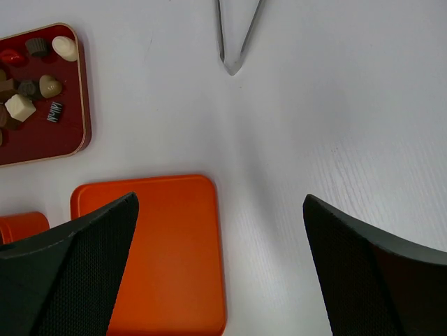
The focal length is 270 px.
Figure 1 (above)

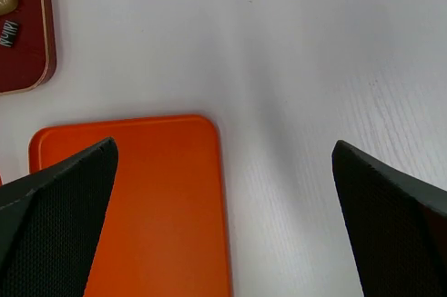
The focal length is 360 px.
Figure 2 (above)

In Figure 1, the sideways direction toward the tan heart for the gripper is left.
